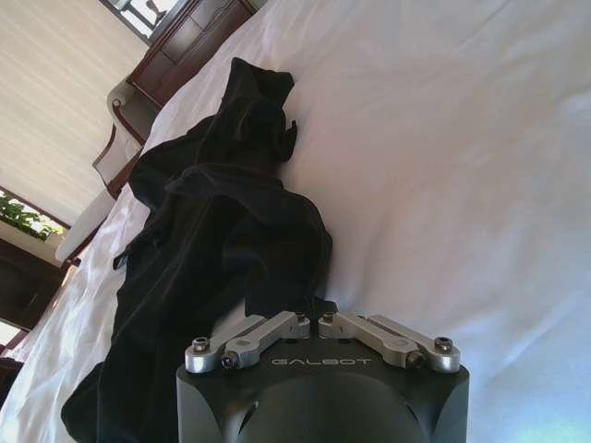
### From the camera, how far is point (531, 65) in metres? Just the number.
0.240

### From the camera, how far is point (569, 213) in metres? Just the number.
0.174

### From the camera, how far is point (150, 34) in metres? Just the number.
3.198

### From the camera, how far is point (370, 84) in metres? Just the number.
0.356

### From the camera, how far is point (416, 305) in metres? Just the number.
0.198

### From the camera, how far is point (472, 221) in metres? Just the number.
0.204

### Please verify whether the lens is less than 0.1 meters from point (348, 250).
no

